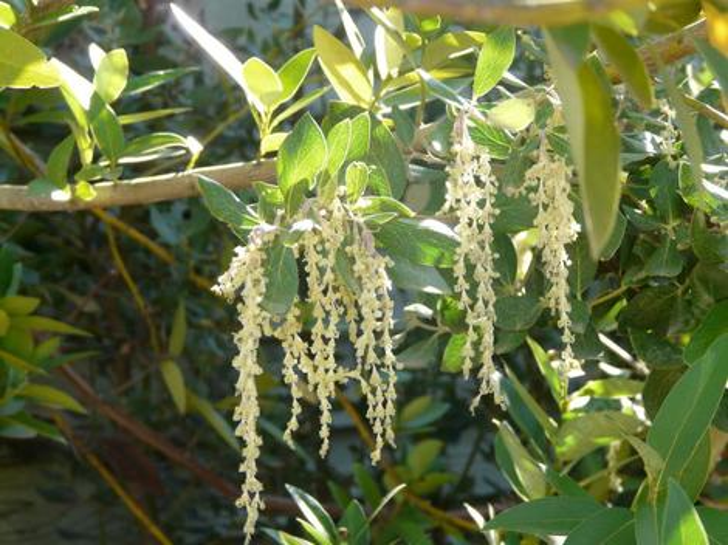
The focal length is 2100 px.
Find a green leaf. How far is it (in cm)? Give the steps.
Pixel: (589, 133)
Opposite edges: (567, 28), (601, 251)
Span in pixels = sqrt((601 - 567)^2 + (251 - 28)^2) = 226 px
Actual span ≈ 8.5 cm
Distance from the camera = focal length * actual span / span in pixels = 2100 * 8.5 / 226 = 79.0 cm
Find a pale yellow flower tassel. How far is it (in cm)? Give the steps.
Pixel: (474, 251)
Opposite edges: (465, 112), (477, 403)
Span in pixels = sqrt((477 - 465)^2 + (403 - 112)^2) = 291 px
Actual span ≈ 14.9 cm
Distance from the camera = focal length * actual span / span in pixels = 2100 * 14.9 / 291 = 107.5 cm
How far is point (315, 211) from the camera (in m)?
1.048
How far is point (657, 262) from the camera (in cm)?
121.2
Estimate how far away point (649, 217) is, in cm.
123.4
